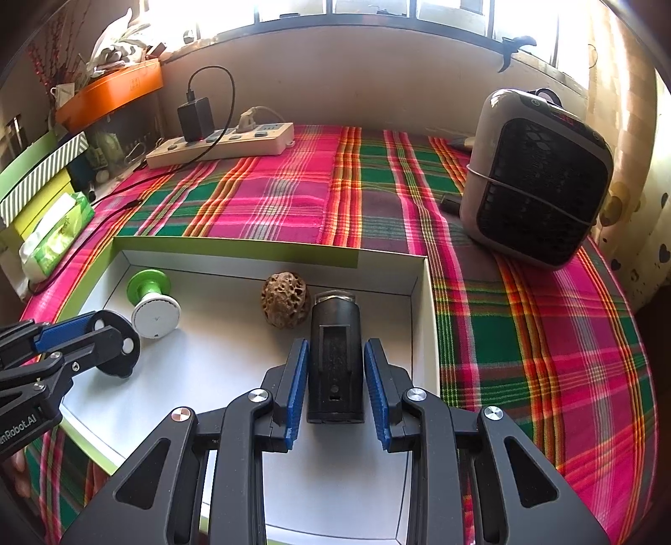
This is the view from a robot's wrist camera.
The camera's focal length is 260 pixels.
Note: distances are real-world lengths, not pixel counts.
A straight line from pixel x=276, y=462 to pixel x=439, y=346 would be eleven centimetres long.
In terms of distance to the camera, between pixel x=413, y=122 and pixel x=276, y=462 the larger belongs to pixel x=413, y=122.
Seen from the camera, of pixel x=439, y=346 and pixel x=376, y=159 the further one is pixel x=376, y=159.
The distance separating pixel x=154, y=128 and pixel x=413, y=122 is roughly fifty-four centimetres.
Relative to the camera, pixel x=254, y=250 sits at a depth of fifteen centimetres.
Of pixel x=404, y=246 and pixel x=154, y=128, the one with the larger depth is pixel x=154, y=128.
